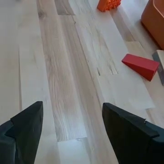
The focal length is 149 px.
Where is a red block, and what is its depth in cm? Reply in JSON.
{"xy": [140, 66], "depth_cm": 27.1}
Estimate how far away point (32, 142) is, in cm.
7.9
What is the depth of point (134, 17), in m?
0.365
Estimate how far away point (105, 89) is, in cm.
25.3
